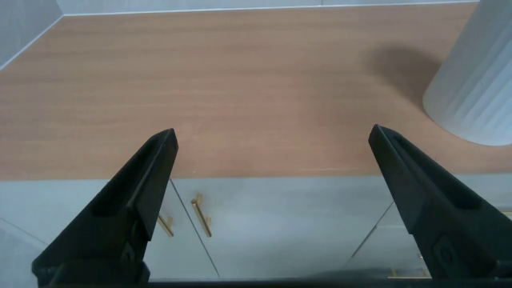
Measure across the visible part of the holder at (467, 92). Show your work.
Actual span ≈ 17.7 cm
Endpoints: (467, 22), (467, 140)
Span in the image = 140 - 22 = 118 px
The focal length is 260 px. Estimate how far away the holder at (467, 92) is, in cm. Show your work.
Distance = focal length × actual span / span in the image = 260 × 17.7 / 118 = 39.0 cm
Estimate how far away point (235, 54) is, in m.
0.592
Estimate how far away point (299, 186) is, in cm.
43.3
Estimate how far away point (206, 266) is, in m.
0.942
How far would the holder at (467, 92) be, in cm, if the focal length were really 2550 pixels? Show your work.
Distance = focal length × actual span / span in the image = 2550 × 17.7 / 118 = 382.5 cm
